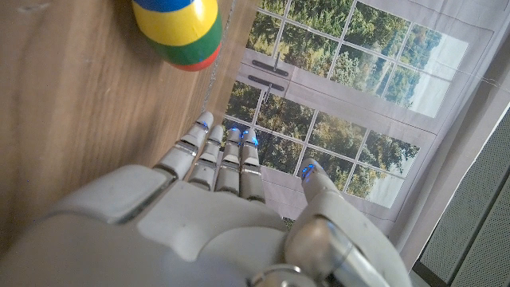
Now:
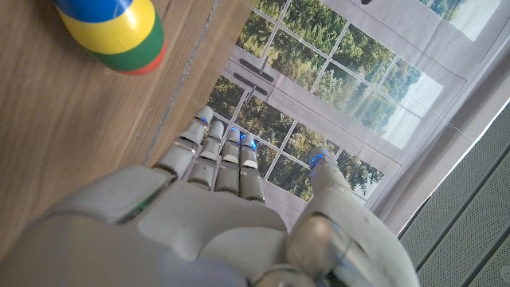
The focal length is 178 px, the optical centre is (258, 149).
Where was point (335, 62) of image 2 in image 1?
[348, 43]
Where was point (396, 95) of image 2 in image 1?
[418, 63]
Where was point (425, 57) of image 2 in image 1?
[443, 17]
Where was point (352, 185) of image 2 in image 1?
[386, 165]
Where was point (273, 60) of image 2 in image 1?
[285, 54]
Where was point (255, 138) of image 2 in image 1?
[277, 135]
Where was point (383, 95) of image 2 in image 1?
[404, 65]
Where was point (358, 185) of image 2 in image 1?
[392, 164]
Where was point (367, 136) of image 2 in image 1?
[394, 111]
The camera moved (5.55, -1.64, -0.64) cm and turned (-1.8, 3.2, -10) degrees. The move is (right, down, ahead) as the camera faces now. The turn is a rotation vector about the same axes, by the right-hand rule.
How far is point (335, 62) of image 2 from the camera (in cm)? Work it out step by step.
In image 1: (348, 43)
Lens distortion: small, but non-square pixels can throw off triangulation
Depth by eye ≈ 58.6 cm
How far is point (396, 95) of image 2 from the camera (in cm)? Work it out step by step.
In image 1: (418, 63)
Lens distortion: small, but non-square pixels can throw off triangulation
Depth by eye ≈ 60.8 cm
